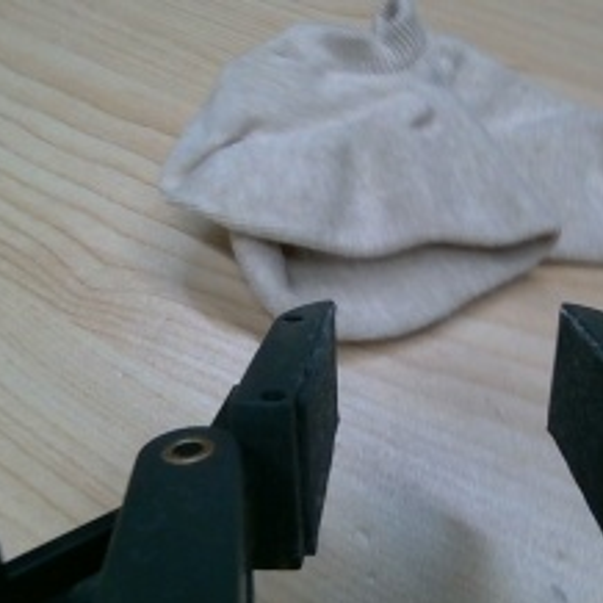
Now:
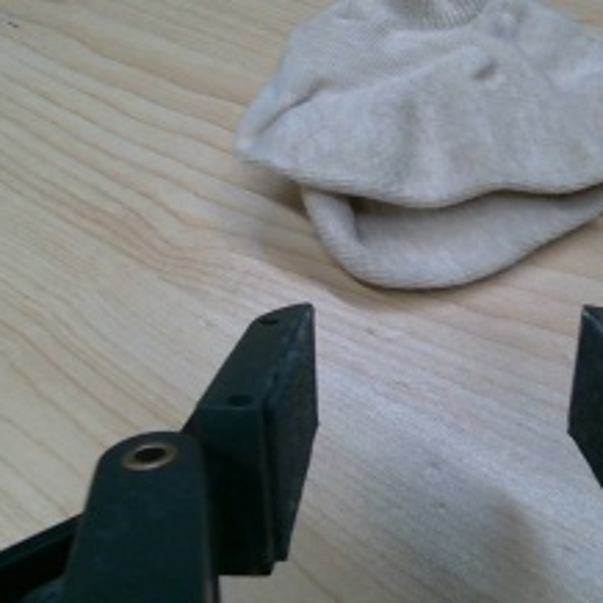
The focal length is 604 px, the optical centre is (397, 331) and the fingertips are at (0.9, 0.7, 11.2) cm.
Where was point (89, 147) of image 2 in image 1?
out of view
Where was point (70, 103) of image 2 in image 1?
out of view
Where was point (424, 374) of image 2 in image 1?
[355, 432]
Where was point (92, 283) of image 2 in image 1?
out of view
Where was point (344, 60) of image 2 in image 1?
[279, 100]
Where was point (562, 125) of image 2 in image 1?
[498, 177]
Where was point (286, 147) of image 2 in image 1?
[214, 191]
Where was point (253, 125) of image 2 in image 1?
[180, 164]
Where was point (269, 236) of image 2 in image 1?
[195, 279]
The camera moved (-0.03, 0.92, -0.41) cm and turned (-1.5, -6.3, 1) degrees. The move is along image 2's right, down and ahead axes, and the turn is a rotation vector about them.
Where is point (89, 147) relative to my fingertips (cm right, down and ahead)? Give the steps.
In image 1: out of view, so can't triangulate
Depth: about 18.6 cm
Right of the camera = (x - centre x) * depth / focal length = (89 - 397) * 18.6 / 604 = -9.5 cm
Down from the camera = (y - centre y) * depth / focal length = (147 - 331) * 18.6 / 604 = -5.7 cm
Offset = (right, down, depth) - fingertips = (-9.5, -5.7, 18.6) - (0.9, 0.7, 11.2) = (-10.4, -6.4, 7.4) cm
Would closing now pinch that exact spot? no
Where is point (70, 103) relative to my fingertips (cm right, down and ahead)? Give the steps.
In image 1: out of view, so can't triangulate
Depth: about 19.8 cm
Right of the camera = (x - centre x) * depth / focal length = (70 - 397) * 19.8 / 604 = -10.7 cm
Down from the camera = (y - centre y) * depth / focal length = (103 - 331) * 19.8 / 604 = -7.5 cm
Offset = (right, down, depth) - fingertips = (-10.7, -7.5, 19.8) - (0.9, 0.7, 11.2) = (-11.6, -8.2, 8.6) cm
Would closing now pinch that exact spot? no
